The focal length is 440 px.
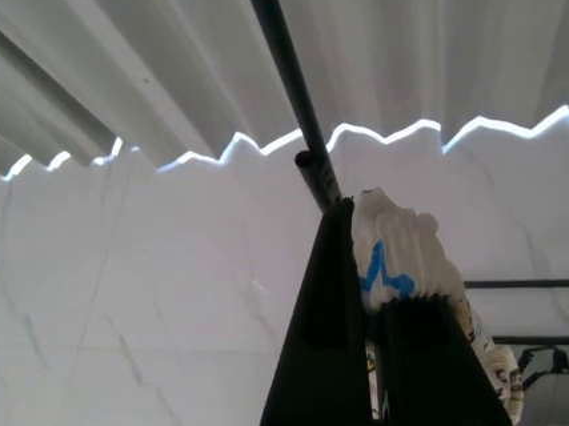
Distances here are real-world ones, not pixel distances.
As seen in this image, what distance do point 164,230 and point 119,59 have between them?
53.6 cm

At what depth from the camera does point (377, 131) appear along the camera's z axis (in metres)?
1.339

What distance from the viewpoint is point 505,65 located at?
1.063 m

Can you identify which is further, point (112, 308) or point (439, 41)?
point (112, 308)

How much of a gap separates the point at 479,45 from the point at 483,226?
46.8cm

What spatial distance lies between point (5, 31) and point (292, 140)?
0.806m

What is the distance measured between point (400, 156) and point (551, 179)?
0.425m

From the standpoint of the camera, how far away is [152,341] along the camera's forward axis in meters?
1.290

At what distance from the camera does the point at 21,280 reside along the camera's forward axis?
5.031 feet

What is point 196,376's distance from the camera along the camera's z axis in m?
1.201

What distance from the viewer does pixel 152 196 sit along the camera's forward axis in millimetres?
1516

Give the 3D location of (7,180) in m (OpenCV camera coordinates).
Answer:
(-1.056, -0.124, 1.751)

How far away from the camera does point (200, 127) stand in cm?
139.2

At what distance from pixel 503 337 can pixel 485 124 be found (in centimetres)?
62.9

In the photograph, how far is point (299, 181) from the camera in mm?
1361

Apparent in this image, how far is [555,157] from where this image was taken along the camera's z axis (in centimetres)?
116.4

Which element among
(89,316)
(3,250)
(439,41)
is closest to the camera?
(439,41)

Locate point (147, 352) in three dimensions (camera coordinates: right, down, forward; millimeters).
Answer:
(-394, 405, 1281)

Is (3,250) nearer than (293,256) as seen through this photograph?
No

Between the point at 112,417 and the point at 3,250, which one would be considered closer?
the point at 112,417

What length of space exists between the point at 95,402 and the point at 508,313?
115.4 centimetres

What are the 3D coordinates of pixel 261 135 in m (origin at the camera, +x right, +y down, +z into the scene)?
(-0.069, -0.251, 1.420)

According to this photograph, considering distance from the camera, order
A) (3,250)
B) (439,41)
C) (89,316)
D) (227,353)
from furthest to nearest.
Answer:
(3,250), (89,316), (227,353), (439,41)
